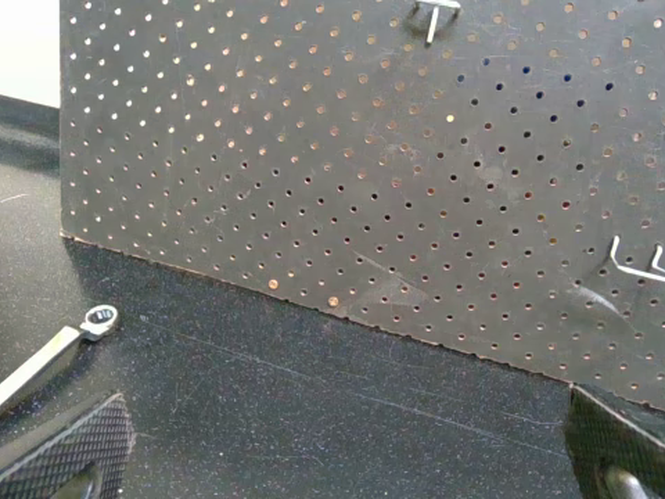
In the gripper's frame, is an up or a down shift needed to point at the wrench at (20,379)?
down
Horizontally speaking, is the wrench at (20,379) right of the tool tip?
no
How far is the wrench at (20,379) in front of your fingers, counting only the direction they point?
roughly 11.5cm
